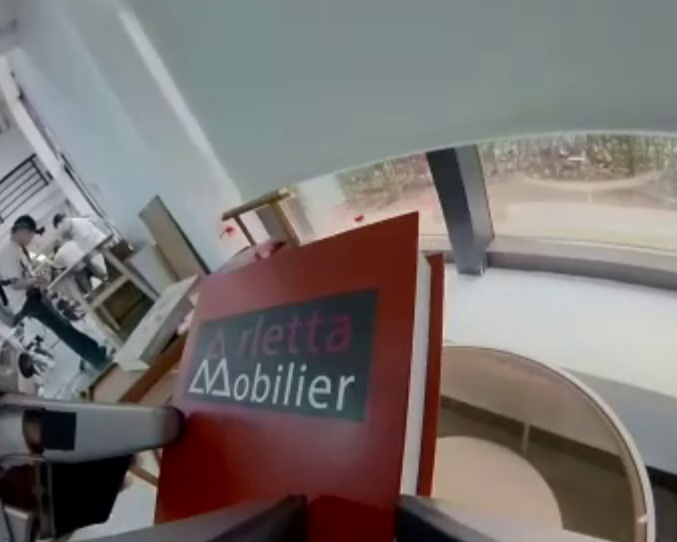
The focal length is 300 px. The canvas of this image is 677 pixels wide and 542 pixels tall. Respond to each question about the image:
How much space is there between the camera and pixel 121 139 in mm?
1207

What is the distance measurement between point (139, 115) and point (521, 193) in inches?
52.39

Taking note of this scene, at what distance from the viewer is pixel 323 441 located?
10.7cm

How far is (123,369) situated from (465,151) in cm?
96.4

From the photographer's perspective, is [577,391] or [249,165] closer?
[577,391]

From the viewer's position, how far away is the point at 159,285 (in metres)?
2.071

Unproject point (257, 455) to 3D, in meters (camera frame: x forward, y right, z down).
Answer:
(0.115, -0.037, 0.080)

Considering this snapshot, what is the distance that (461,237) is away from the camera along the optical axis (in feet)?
2.471

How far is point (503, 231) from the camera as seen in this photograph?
0.809 metres

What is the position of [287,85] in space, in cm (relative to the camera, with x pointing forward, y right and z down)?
(76.8, -13.3, -49.2)

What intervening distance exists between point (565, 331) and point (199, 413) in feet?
2.170

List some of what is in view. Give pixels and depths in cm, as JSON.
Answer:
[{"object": "book", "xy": [291, 407], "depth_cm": 12.0}]

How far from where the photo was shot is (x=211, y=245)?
1.334m

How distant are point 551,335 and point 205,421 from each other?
645mm

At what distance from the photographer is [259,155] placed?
1027mm

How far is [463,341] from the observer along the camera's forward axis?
62.3 centimetres

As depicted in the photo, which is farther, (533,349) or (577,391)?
(533,349)

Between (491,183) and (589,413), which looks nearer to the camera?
(589,413)
